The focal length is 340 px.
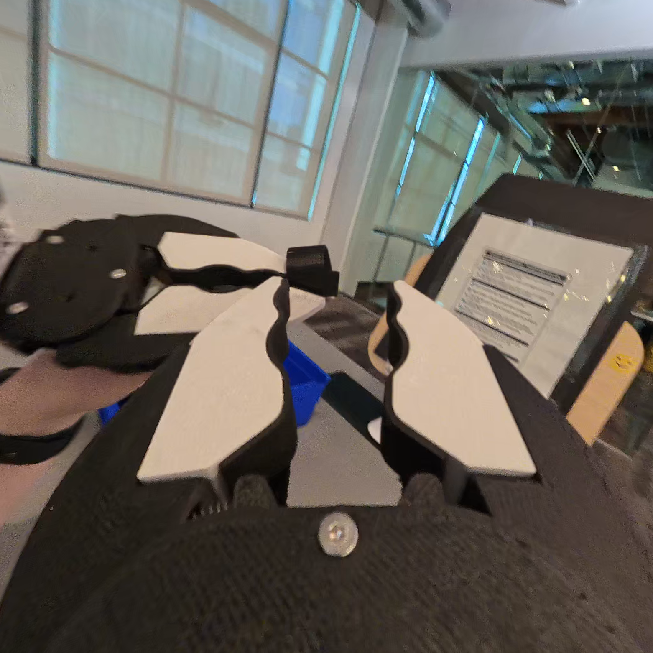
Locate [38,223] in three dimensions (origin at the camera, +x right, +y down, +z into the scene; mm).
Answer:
(-1883, -688, 2248)

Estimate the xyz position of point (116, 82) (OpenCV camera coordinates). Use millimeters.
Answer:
(-1412, -1644, 2200)

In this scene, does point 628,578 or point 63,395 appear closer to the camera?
point 628,578

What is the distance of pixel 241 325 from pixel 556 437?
83 mm

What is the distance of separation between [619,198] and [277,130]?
124.47 inches

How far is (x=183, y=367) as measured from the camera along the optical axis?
0.290 ft

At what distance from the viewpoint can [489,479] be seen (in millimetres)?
63

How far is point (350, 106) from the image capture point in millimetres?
3307

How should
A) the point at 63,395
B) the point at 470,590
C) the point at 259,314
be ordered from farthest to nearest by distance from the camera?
the point at 63,395 → the point at 259,314 → the point at 470,590

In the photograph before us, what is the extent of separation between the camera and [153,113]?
2.41m

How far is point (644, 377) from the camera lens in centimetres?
398.7

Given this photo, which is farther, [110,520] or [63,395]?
[63,395]

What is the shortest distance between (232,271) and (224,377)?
0.355 feet

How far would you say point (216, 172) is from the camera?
2.87 m

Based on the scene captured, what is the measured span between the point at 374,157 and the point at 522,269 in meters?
3.51

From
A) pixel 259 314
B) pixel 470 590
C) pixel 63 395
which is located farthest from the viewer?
pixel 63 395

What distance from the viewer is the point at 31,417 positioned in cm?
22.1

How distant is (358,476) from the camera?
0.53m

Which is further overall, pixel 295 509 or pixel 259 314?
pixel 259 314

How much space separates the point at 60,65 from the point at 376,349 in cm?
276.0

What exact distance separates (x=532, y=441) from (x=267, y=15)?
358.3 centimetres

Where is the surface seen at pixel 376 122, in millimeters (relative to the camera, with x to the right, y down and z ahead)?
(492, -2022, 3150)

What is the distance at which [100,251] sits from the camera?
0.18 metres
